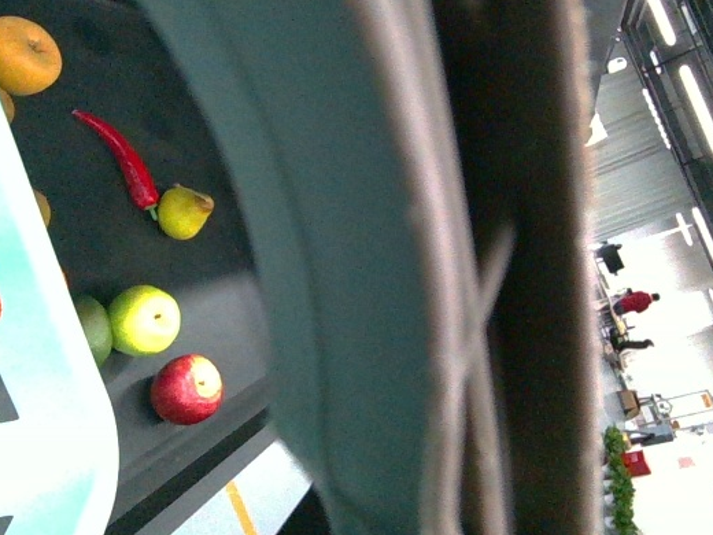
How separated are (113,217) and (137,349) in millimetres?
182

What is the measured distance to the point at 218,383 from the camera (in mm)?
667

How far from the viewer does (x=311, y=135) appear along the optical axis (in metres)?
0.061

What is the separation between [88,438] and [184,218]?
551 millimetres

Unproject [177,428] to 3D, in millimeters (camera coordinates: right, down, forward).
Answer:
(-217, 195, 664)

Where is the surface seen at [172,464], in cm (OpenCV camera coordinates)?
(-21.5, 22.9, 63.8)

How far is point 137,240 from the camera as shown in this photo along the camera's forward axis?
0.703 meters

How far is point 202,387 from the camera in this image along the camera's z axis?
2.105 ft

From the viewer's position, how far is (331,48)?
5.7cm

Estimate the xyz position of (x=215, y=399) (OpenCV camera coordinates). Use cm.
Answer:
(-16.8, 15.8, 65.7)

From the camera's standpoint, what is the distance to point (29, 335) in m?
0.209

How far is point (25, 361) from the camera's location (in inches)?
8.31

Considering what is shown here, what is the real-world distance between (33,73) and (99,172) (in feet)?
0.461

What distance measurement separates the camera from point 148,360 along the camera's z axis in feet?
2.168

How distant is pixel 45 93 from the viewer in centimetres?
65.3
